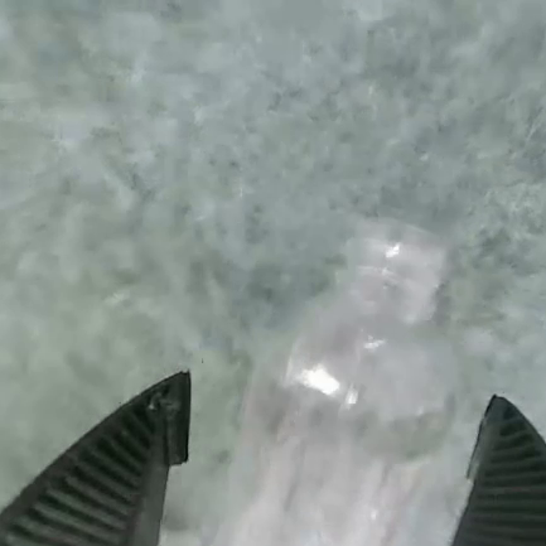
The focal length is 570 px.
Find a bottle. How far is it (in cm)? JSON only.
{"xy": [347, 416], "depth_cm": 14.2}
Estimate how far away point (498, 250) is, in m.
0.137
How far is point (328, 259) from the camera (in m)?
0.135
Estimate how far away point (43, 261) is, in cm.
13.3
